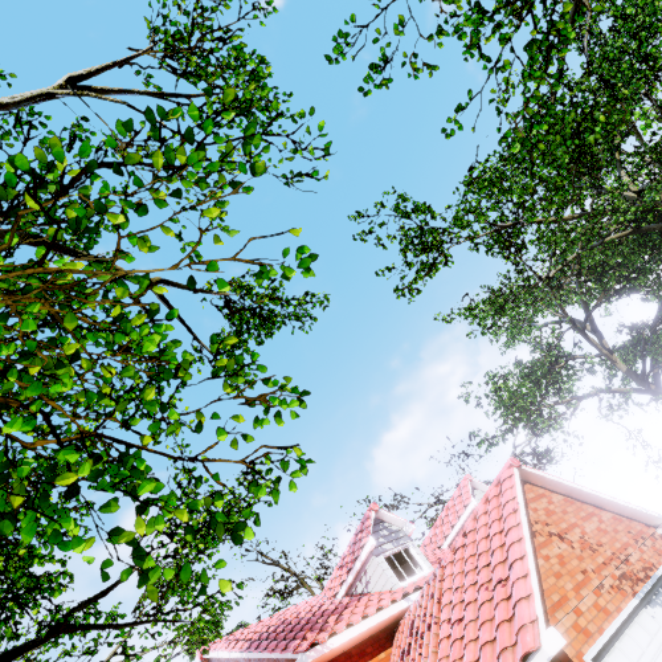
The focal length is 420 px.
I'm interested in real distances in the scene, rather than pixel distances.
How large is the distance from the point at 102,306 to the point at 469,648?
8795 mm

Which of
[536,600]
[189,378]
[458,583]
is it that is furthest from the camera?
[458,583]

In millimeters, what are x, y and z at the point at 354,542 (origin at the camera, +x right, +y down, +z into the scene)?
(867, 7543, 15592)

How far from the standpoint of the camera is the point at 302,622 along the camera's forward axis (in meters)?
13.2

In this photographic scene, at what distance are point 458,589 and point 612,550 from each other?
3.25m

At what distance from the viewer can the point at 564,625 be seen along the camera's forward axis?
21.7 feet

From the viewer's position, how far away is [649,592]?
819 centimetres

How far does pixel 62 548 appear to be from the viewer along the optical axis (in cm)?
333

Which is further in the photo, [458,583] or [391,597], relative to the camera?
[391,597]

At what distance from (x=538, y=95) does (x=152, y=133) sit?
554cm

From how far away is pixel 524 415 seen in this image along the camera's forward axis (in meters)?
19.3

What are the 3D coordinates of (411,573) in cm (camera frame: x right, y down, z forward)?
(284, 845, 1515)

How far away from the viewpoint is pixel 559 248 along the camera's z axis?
739 inches

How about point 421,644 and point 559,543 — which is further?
point 421,644

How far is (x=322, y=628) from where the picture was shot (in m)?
11.7

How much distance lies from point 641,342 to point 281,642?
74.9 ft

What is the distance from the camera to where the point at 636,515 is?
33.0ft

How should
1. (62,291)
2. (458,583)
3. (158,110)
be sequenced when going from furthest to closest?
(458,583) > (158,110) > (62,291)

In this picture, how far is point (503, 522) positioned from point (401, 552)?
7675mm

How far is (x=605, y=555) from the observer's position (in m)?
8.50

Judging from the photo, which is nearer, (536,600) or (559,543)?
(536,600)

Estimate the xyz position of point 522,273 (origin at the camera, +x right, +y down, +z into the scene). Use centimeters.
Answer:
(1213, -371, 2624)

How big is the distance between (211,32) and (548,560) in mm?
12396
